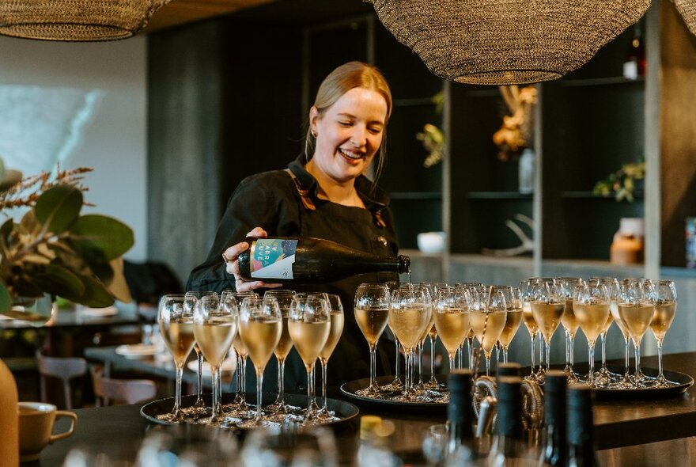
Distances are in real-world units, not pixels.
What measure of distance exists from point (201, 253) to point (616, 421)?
579 cm

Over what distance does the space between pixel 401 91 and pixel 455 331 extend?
4966 millimetres

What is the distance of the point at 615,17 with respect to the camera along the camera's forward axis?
6.22ft

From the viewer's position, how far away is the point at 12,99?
7277 mm

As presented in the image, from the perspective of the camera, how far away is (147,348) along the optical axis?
4.62 meters

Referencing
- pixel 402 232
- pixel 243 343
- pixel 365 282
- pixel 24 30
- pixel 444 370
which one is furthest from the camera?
pixel 402 232

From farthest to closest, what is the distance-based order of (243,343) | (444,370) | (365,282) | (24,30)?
(444,370), (365,282), (24,30), (243,343)

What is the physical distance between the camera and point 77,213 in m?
1.28

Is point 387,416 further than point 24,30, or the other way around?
point 24,30

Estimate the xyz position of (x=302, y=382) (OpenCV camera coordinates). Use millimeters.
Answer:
(-114, 372, 2479)

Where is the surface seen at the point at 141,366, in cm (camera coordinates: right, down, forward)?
(-91, 58, 436)

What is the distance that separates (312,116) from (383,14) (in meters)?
0.79

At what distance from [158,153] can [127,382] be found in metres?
4.31

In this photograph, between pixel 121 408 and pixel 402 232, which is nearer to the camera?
pixel 121 408

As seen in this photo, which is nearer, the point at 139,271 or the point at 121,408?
the point at 121,408

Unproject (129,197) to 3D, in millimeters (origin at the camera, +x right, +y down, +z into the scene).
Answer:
(-1730, -285, 7848)

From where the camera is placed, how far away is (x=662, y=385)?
6.46 feet

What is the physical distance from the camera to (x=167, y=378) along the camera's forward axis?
16.8 feet

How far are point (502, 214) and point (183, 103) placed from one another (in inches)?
104

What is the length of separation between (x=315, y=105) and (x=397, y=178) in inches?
162

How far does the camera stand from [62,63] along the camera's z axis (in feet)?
24.6

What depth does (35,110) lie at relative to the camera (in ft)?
24.2

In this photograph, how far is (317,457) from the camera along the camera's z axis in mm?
925
